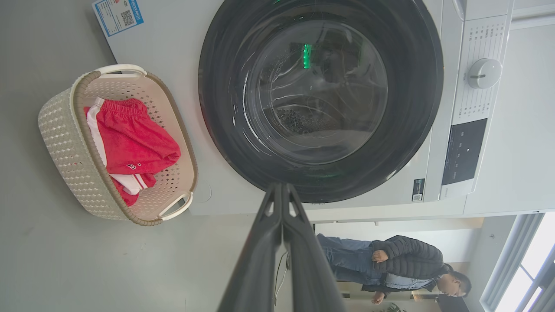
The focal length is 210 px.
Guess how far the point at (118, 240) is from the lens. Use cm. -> approx. 43.2cm
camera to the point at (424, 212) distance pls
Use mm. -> approx. 487mm
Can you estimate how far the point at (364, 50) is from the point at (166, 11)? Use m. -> approx. 0.366m
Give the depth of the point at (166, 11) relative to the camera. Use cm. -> approx. 37.5cm
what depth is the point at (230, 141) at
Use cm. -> approx. 44.1cm
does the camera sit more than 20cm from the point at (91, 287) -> yep
